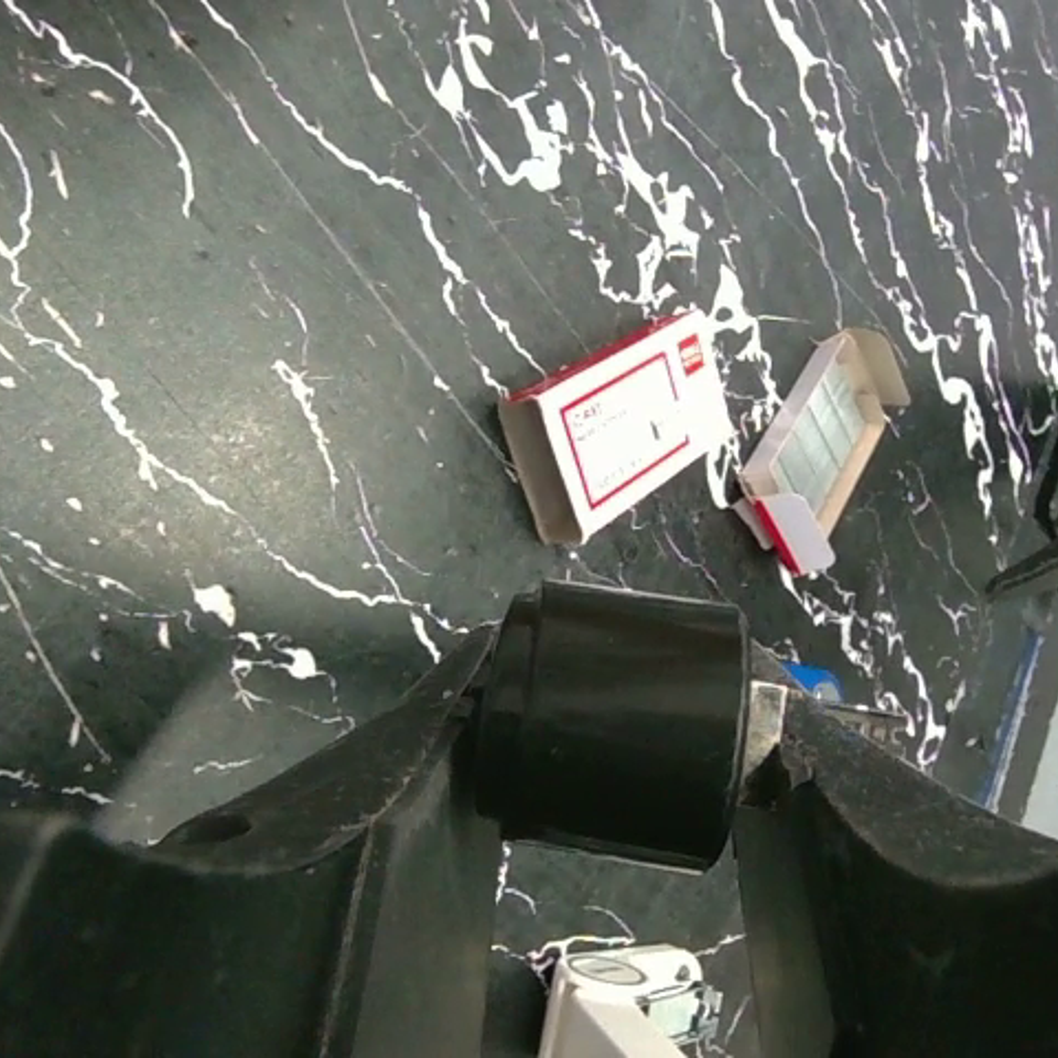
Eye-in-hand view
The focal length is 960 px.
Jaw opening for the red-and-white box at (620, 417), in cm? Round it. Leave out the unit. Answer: 4
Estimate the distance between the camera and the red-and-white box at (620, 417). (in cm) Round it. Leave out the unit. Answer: 24
